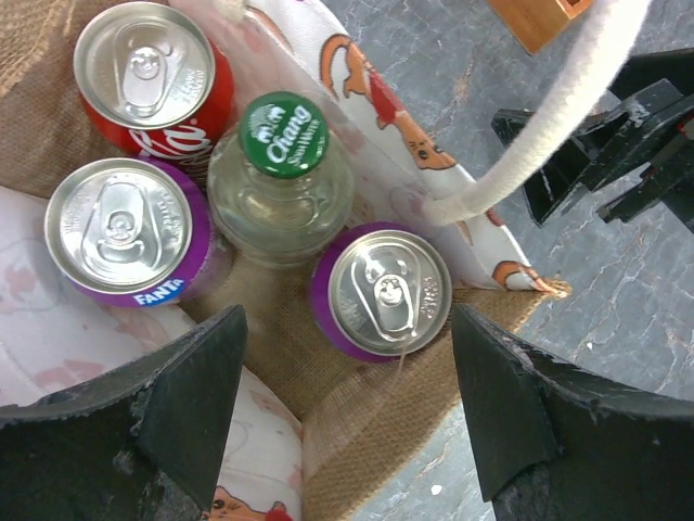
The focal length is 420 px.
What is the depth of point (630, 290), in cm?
33.0
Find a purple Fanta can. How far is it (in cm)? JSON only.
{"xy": [121, 230], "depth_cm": 16.4}
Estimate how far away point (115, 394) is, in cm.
7.7
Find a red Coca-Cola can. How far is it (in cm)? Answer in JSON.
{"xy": [141, 76], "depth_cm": 16.9}
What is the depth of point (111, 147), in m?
0.214
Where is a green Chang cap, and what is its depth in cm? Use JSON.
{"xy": [283, 131], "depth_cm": 12.4}
